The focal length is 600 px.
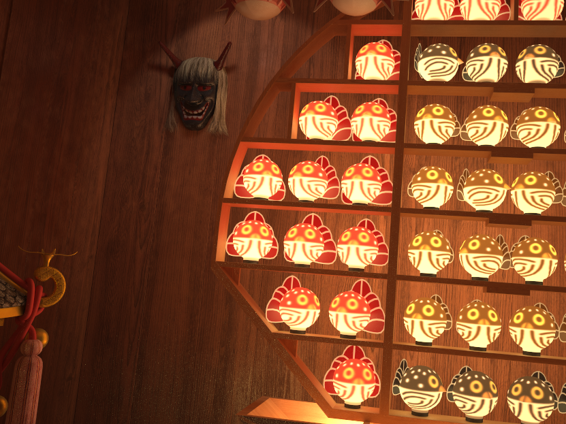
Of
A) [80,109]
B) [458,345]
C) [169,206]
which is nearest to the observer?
[458,345]

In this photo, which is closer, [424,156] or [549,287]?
[549,287]

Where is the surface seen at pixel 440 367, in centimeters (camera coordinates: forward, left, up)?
(248, -65, -64)

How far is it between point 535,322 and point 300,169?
0.90 m

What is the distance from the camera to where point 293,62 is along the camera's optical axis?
2147mm

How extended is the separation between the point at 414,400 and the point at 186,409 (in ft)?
3.85

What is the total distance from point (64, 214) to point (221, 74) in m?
0.94

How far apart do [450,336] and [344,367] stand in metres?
0.72

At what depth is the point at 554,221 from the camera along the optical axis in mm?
1873

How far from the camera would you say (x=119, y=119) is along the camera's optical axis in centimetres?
293

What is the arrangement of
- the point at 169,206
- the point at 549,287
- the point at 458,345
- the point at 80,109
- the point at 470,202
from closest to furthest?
the point at 549,287 → the point at 470,202 → the point at 458,345 → the point at 80,109 → the point at 169,206

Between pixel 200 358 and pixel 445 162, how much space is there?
137cm

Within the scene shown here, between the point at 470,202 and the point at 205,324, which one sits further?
the point at 205,324

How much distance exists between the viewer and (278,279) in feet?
8.75

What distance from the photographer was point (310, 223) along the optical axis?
2157 millimetres

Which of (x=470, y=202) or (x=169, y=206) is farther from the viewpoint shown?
(x=169, y=206)

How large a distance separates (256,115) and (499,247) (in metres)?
0.95

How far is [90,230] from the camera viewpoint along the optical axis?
280 centimetres

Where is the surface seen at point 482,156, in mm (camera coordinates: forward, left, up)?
(2025, -682, 188)

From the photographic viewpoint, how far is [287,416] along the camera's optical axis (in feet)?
7.10

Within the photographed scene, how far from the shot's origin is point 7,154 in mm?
2194

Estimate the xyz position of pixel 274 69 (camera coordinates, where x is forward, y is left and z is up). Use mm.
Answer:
(2803, 38, 666)

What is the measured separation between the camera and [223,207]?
2.12 m
